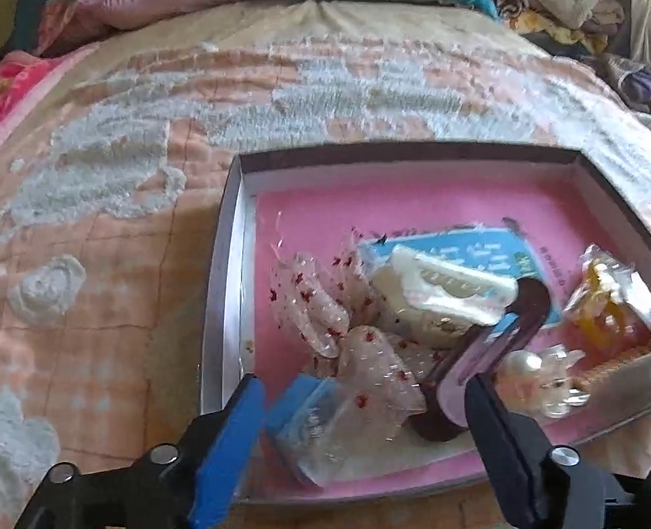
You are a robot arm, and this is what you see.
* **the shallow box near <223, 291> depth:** 19.4 cm.
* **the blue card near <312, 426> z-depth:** 13.2 cm.
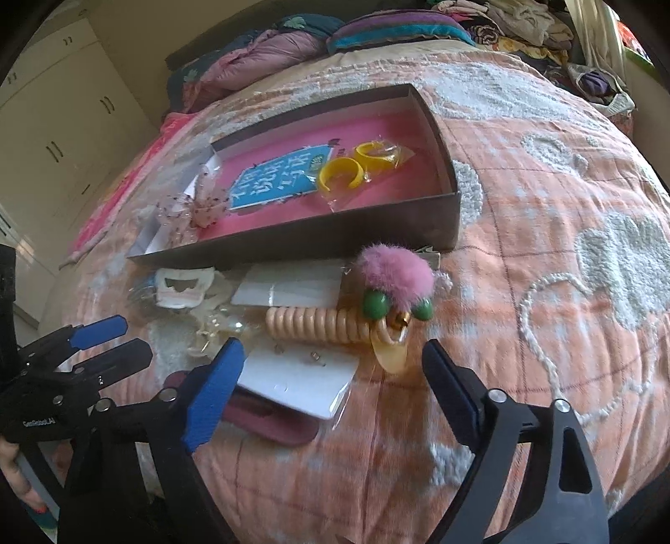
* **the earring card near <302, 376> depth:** 12.3 cm.
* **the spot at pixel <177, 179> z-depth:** 39.4 cm.
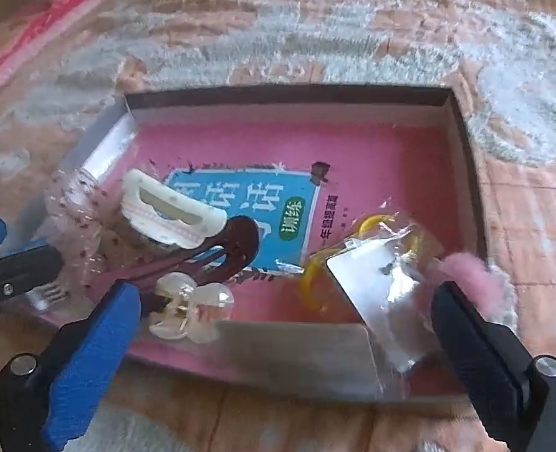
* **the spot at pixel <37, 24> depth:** 73.0 cm.
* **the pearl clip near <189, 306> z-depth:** 18.6 cm.
